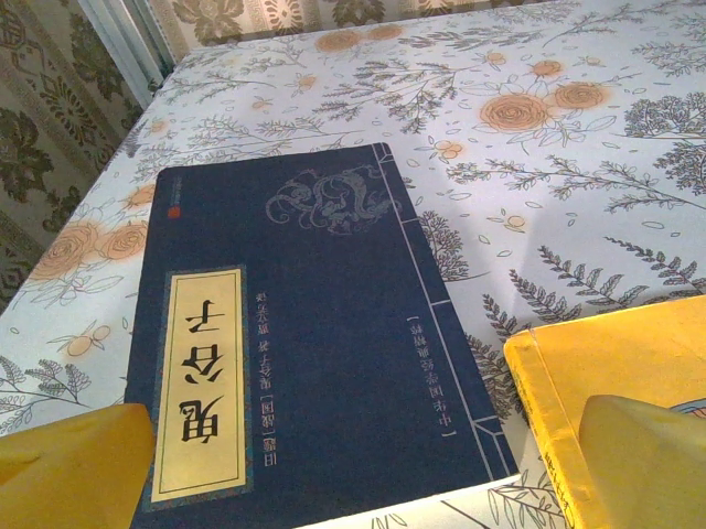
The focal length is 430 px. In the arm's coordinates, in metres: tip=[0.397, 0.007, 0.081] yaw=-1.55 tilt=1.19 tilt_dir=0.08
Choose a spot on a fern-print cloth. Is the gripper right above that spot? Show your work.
Fern-print cloth: at (543, 126)
Where the gripper would land: (390, 491)
Offset right in the image: about 0.101 m
Offset up in the image: about 0.189 m
Image right, in the arm's axes = (cos(yaw), sin(yaw)) = (cos(-1.55), sin(-1.55)) = (0.021, -1.000)
Image up, in the arm's axes = (-sin(yaw), cos(yaw)) = (1.000, 0.021)
Move = offset right * image right + offset up * image up = 0.101 * (0.021, -1.000) + 0.189 * (1.000, 0.021) = (0.191, -0.097) m
New position = tip + move = (0.397, 0.007) + (0.191, -0.097) = (0.588, -0.090) m
Length of the move = sqrt(0.191^2 + (-0.097)^2) = 0.214 m
Lined up (within 0.02 m)? 0.214 >= 0.02, so no
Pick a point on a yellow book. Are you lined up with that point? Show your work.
Yellow book: at (641, 353)
Where the gripper would land: (390, 491)
Offset right in the image: about 0.088 m
Offset up in the image: about 0.036 m
Image right, in the arm's axes = (cos(yaw), sin(yaw)) = (cos(-1.55), sin(-1.55)) = (0.021, -1.000)
Image up, in the arm's axes = (-sin(yaw), cos(yaw)) = (1.000, 0.021)
Move = offset right * image right + offset up * image up = 0.088 * (0.021, -1.000) + 0.036 * (1.000, 0.021) = (0.038, -0.087) m
New position = tip + move = (0.397, 0.007) + (0.038, -0.087) = (0.435, -0.080) m
Length of the move = sqrt(0.038^2 + (-0.087)^2) = 0.095 m
Lined up (within 0.02 m)? 0.095 >= 0.02, so no
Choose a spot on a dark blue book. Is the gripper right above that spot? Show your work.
Dark blue book: at (305, 375)
Where the gripper would land: (390, 491)
Offset right in the image: about -0.029 m
Offset up in the image: about 0.042 m
Image right, in the arm's axes = (cos(yaw), sin(yaw)) = (cos(-1.55), sin(-1.55)) = (0.021, -1.000)
Image up, in the arm's axes = (-sin(yaw), cos(yaw)) = (1.000, 0.021)
Move = offset right * image right + offset up * image up = -0.029 * (0.021, -1.000) + 0.042 * (1.000, 0.021) = (0.041, 0.030) m
New position = tip + move = (0.397, 0.007) + (0.041, 0.030) = (0.438, 0.037) m
Length of the move = sqrt(0.041^2 + 0.030^2) = 0.051 m
Lined up (within 0.02 m)? 0.051 >= 0.02, so no
